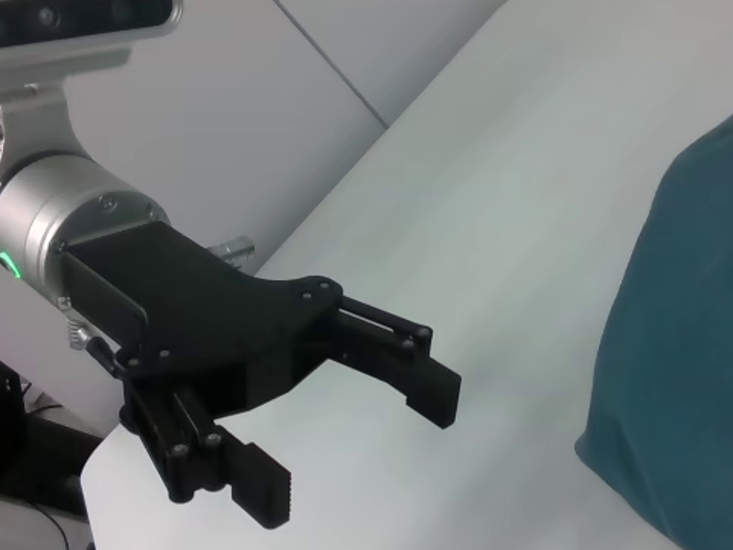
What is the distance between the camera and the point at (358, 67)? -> 86.2 centimeters
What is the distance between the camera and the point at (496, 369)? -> 48.2 centimeters
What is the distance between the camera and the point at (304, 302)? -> 32.0 centimeters
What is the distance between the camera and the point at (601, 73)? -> 62.8 centimeters
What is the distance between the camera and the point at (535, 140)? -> 63.1 centimeters
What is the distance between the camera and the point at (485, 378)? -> 48.2 centimeters
